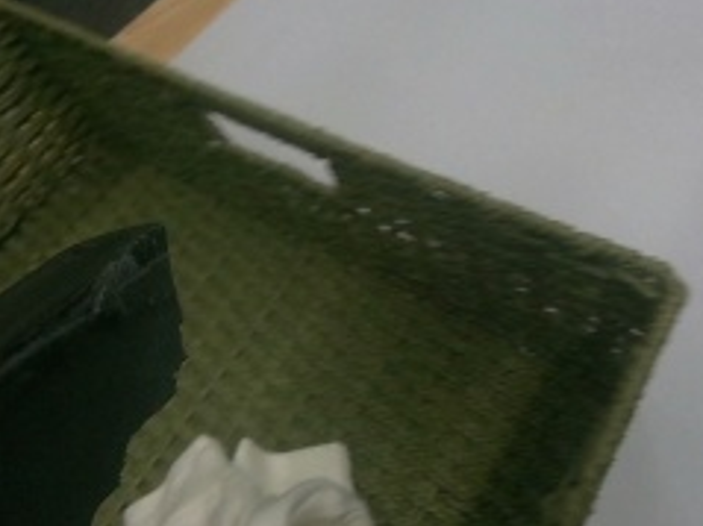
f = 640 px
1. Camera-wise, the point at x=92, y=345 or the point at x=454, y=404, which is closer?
The point at x=92, y=345.
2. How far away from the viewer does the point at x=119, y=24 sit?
161.5 cm.
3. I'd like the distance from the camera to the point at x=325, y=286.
35.5 cm.
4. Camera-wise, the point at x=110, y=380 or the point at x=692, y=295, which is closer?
The point at x=110, y=380.
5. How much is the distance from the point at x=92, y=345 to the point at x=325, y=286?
28.1 cm.
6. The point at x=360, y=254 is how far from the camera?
33.9 cm.
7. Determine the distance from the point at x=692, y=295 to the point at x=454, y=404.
13.2 cm.
